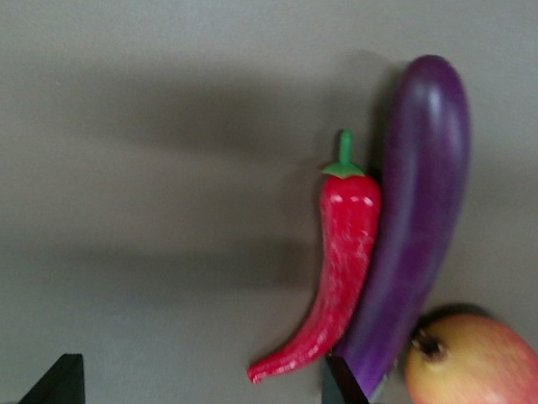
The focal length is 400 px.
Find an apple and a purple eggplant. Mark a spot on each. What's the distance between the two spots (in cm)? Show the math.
Apple: at (475, 376), depth ≈ 21.5 cm
Purple eggplant: at (427, 152), depth ≈ 18.1 cm
Difference across the image ≈ 12.3 cm
Depth difference = 21.5 − 18.1 = 3.4 cm
Straight-line distance = √(difference across the image² + depth difference²) = √(12.3² + 3.4²) = 12.8 cm
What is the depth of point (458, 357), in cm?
22.2
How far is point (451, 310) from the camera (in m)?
0.263
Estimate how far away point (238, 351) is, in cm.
26.6
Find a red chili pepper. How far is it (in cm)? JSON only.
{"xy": [350, 201], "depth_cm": 20.1}
